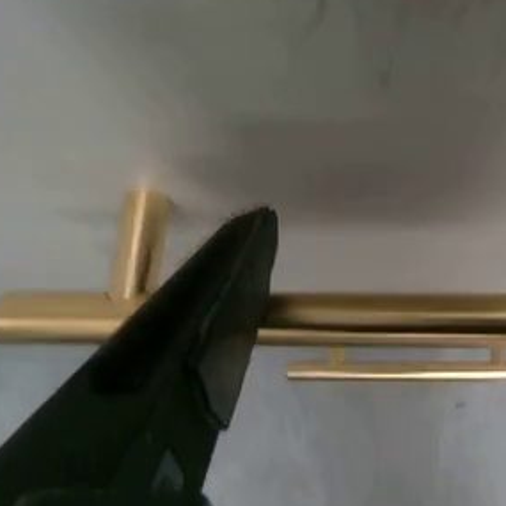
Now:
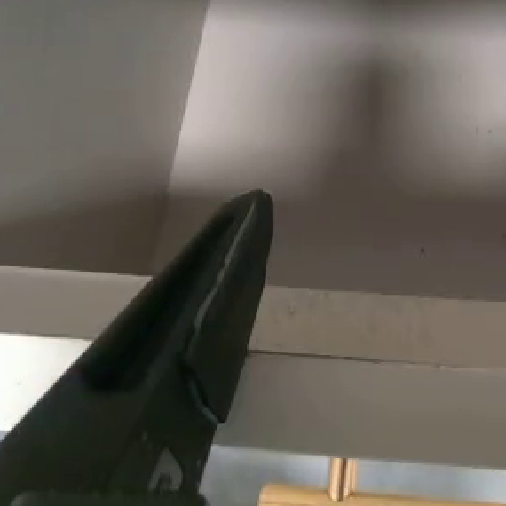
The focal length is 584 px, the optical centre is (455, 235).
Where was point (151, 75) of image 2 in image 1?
out of view
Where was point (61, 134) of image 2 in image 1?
out of view
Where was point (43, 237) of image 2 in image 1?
out of view
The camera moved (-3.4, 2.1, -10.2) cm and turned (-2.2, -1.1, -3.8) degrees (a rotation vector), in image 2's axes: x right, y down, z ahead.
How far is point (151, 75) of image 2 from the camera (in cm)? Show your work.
Match in image 1: out of view, so can't triangulate
Estimated depth ~ 29.4 cm
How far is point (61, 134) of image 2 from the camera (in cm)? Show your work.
Match in image 1: out of view, so can't triangulate
Estimated depth ~ 22.6 cm
